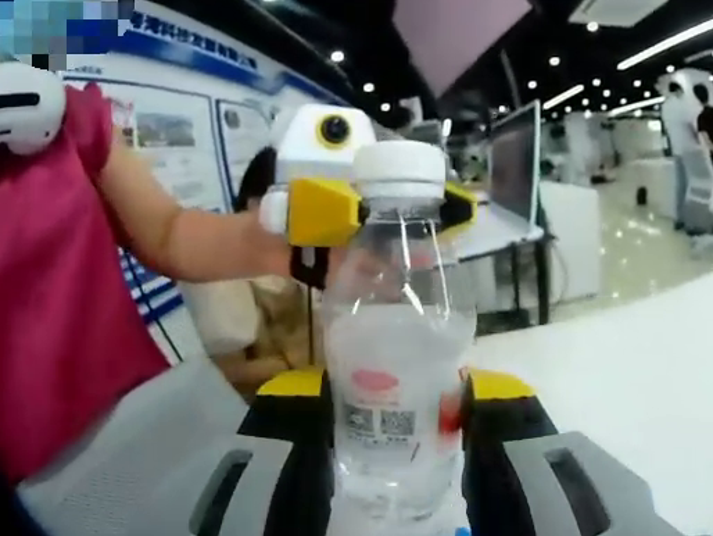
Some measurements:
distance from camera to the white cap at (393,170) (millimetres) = 91
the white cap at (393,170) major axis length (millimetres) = 32
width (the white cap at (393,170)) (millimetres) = 18
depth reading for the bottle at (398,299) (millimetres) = 84
